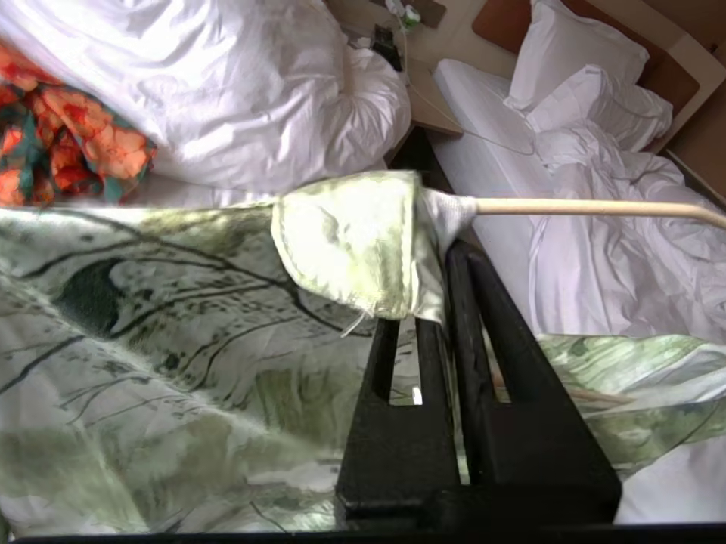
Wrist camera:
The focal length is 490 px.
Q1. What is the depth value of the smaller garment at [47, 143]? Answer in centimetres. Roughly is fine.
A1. around 75 centimetres

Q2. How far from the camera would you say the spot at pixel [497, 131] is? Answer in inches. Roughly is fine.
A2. around 71 inches

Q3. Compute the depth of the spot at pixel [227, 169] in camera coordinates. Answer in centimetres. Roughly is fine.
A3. around 95 centimetres

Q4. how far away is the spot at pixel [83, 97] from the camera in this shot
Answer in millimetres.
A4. around 827 millimetres

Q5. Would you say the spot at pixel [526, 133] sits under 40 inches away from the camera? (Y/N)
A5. N

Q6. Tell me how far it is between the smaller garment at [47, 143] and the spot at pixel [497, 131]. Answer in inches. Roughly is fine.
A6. around 58 inches

